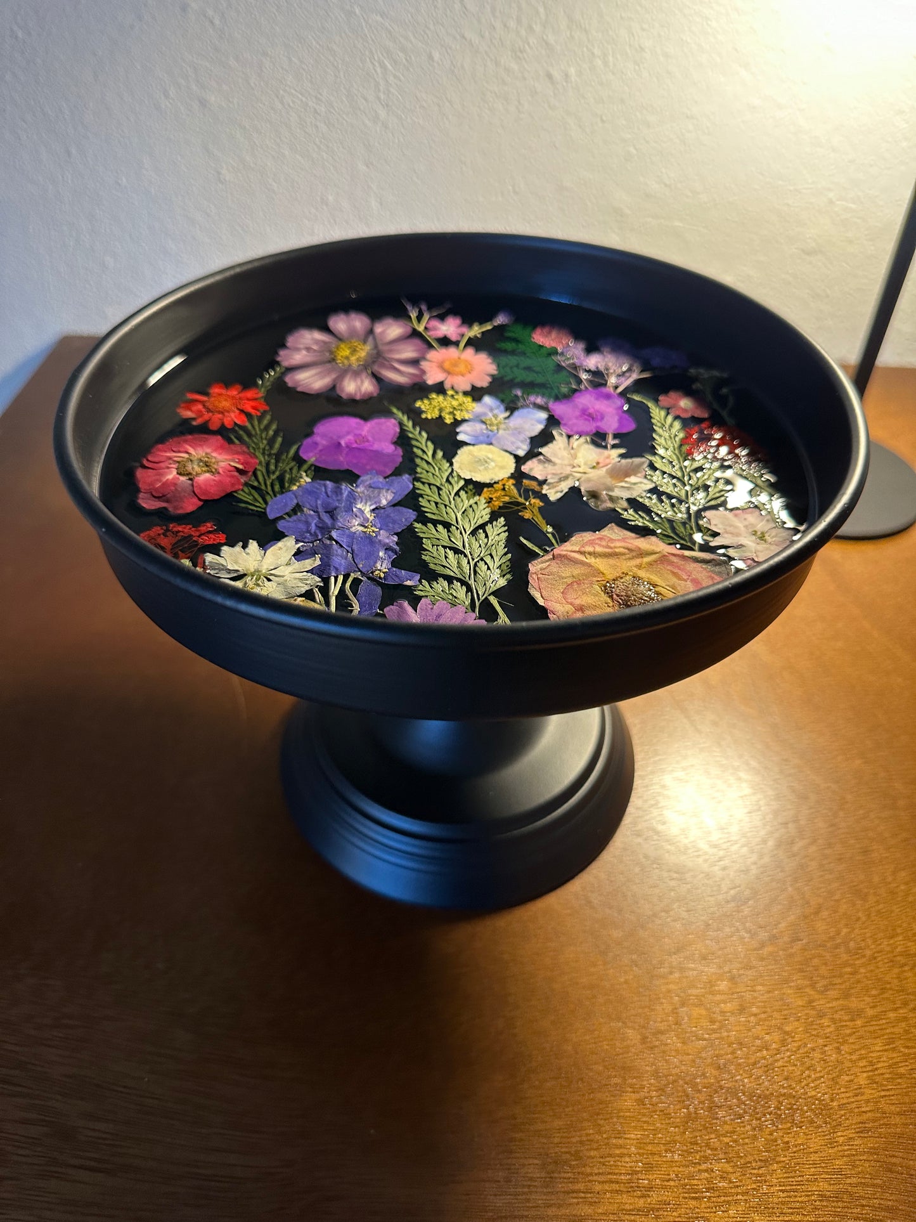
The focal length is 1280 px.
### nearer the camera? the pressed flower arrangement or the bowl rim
the bowl rim

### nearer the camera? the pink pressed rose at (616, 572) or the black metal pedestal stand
the pink pressed rose

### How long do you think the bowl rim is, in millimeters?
around 224 mm

